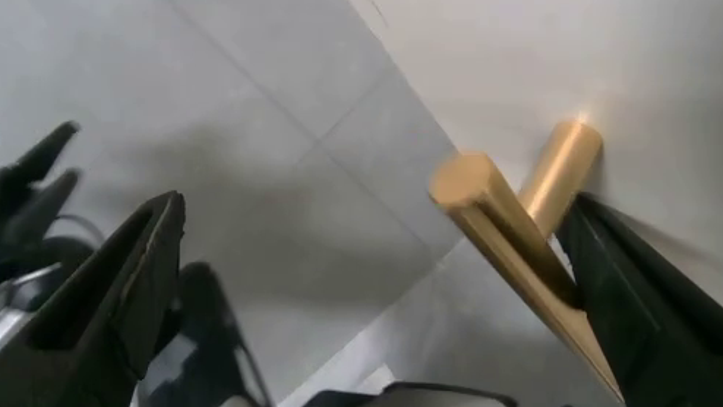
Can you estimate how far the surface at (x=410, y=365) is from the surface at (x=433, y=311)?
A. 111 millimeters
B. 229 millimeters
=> A. 111 millimeters
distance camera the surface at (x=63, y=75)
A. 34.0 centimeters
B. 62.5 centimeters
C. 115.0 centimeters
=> B. 62.5 centimeters
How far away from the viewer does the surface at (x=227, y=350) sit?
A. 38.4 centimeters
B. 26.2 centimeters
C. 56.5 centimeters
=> C. 56.5 centimeters
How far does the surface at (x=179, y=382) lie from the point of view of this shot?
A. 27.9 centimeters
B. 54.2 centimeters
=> B. 54.2 centimeters
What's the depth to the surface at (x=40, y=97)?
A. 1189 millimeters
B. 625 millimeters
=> B. 625 millimeters
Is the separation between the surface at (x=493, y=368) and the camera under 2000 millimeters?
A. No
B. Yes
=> B. Yes
